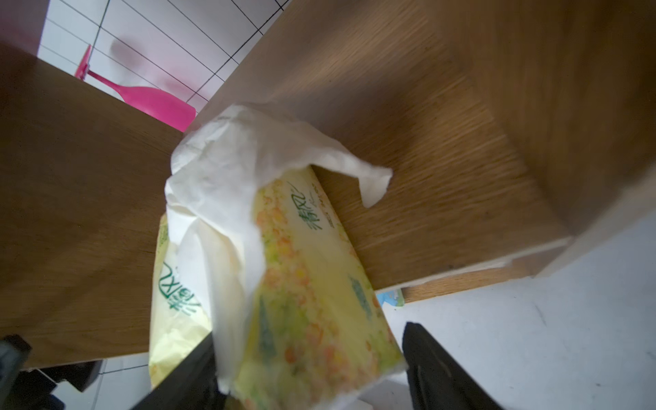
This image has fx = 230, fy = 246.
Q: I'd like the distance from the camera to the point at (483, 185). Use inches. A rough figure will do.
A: 4 in
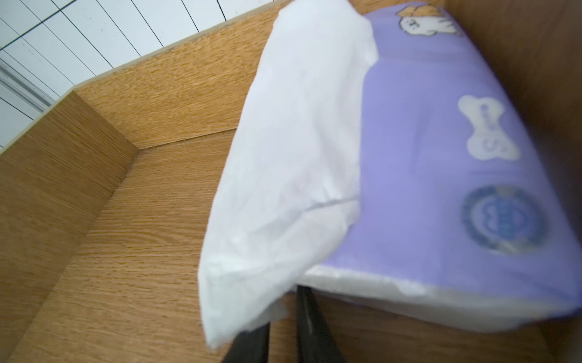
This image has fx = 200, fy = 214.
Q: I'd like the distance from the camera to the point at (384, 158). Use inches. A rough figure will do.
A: 3 in
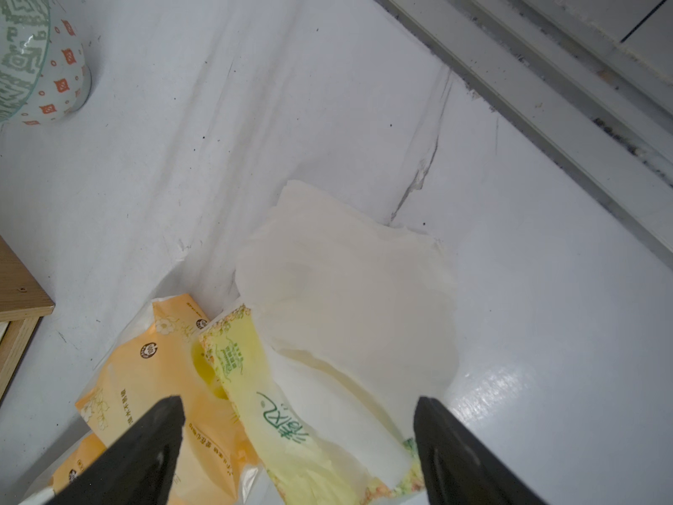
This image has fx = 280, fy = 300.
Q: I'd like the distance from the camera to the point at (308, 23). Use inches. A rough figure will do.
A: 8 in
